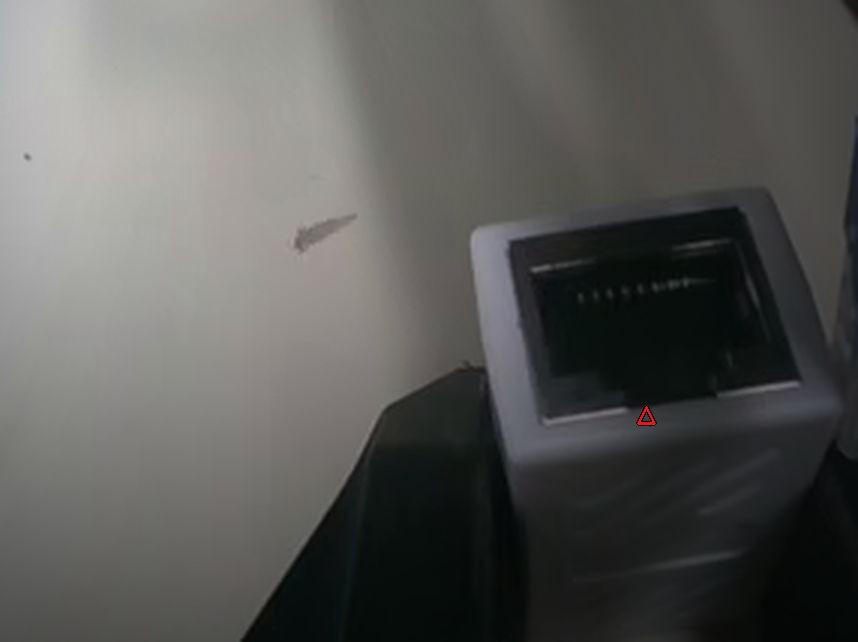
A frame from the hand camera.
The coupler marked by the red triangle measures 0.021m across.
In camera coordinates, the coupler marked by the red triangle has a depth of 0.073m.
